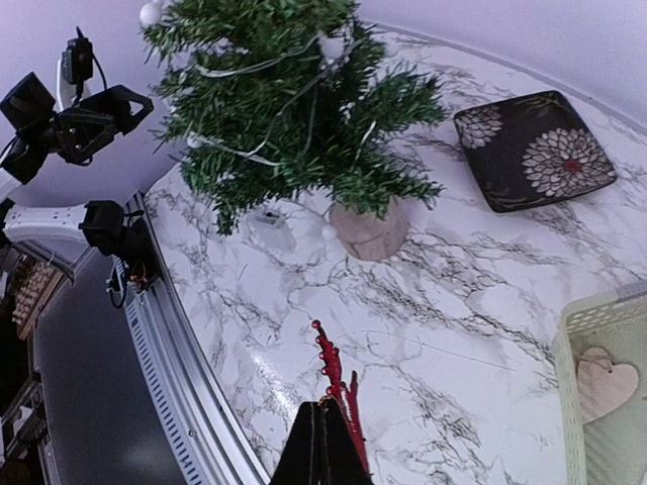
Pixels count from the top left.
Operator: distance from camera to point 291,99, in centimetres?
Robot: 21.9 cm.
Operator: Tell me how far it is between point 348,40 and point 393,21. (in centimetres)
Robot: 64.8 cm.
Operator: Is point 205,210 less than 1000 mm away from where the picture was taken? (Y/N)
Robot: Y.
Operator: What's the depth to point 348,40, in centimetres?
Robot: 22.4 cm.
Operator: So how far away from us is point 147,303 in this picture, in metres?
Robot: 0.587 m.
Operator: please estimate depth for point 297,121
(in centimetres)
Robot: 24.3 cm.
